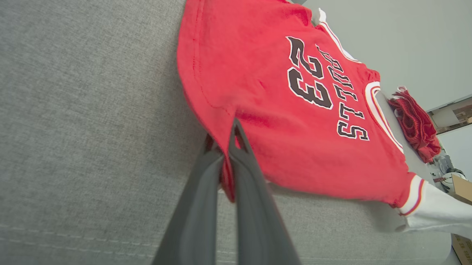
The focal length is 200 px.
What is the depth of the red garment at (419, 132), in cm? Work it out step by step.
True size ≈ 18.3 cm
Edges: (398, 89), (432, 157)
Apparent size = √((432 − 398)² + (157 − 89)²) = 76 px
Distance from the camera = focal length × true size ÷ apparent size = 200 × 18.3 ÷ 76 = 48.2 cm
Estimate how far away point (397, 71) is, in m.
0.898
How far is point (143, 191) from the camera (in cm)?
12.0
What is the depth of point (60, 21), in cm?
12.1
